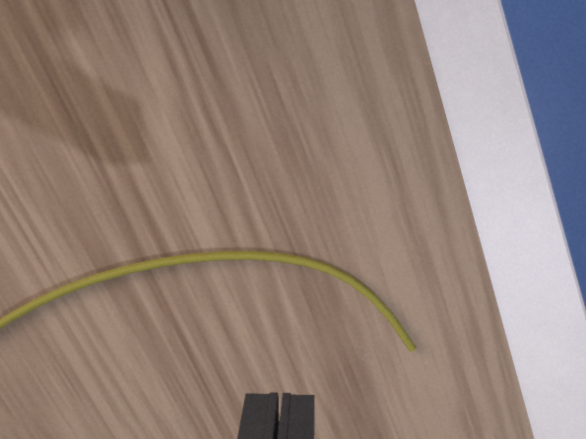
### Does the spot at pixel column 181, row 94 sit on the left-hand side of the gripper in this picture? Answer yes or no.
Yes

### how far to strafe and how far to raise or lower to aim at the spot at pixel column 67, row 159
Left: 4.1 inches, up: 1.3 inches

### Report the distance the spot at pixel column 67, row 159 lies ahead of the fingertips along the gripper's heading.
Roughly 4.4 inches

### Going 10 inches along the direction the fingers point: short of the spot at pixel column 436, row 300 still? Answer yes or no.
No

